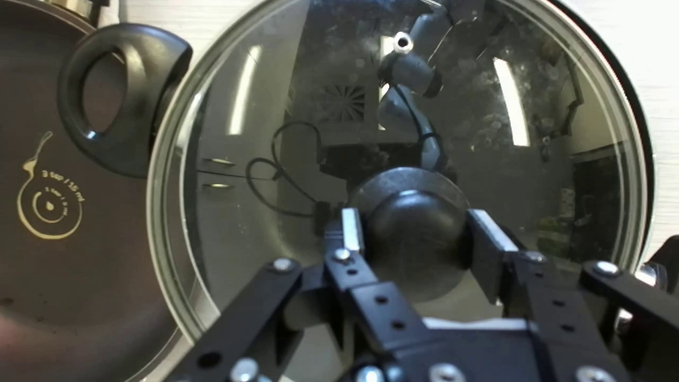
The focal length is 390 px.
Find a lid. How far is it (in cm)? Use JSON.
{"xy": [340, 90], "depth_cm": 20.6}
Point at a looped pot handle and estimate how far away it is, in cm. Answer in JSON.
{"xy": [154, 52], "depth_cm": 20.3}
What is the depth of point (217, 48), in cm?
20.0
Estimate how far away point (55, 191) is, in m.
0.33
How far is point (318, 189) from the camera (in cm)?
21.7
